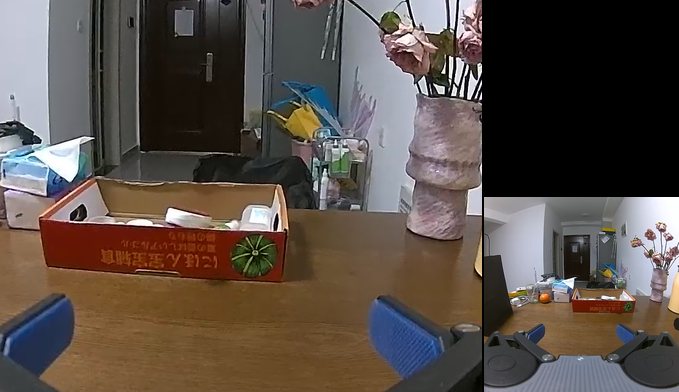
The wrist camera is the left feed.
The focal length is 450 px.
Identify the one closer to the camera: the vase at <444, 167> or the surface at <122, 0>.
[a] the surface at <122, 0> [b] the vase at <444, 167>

[b]

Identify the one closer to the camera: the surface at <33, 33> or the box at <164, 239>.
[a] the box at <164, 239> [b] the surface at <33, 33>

[a]

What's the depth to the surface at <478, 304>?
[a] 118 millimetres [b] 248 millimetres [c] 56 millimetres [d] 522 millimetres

[d]

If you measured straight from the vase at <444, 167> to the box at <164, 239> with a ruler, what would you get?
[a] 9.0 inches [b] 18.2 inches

[b]

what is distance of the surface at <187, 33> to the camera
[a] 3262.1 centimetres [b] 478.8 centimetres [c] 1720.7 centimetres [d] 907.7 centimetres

[b]

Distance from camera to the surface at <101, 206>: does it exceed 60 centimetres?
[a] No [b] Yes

[b]

